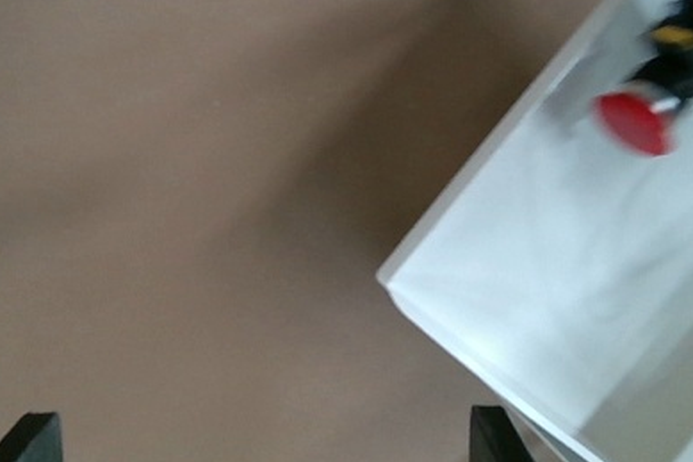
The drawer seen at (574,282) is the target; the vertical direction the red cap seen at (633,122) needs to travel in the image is down.
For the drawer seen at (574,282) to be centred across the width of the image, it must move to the left.
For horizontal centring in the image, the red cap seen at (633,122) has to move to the left.
